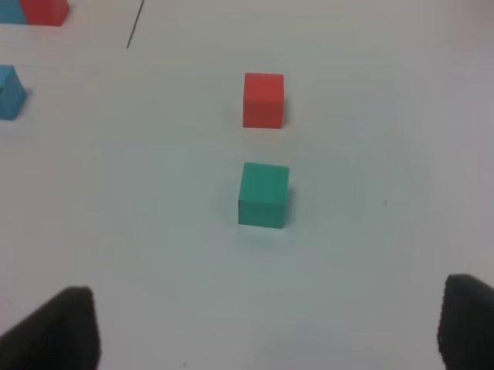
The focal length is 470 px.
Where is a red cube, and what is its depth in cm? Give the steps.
Pixel: (263, 89)
Edge pixels: (262, 127), (264, 74)
Size in the image = √((264 - 262)² + (127 - 74)²) = 53 px
Real size ≈ 5.4 cm
Depth = focal length × real size / size in the image = 470 × 5.4 / 53 = 47.9 cm
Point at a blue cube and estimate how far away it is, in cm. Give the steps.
Pixel: (12, 94)
Edge pixels: (12, 66), (12, 119)
Size in the image = 119 - 66 = 53 px
Real size ≈ 5.3 cm
Depth = focal length × real size / size in the image = 470 × 5.3 / 53 = 47.0 cm
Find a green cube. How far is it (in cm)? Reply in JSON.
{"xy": [263, 200], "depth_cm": 38.5}
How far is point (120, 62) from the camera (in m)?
0.549
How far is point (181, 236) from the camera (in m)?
0.408
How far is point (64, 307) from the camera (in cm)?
10.3
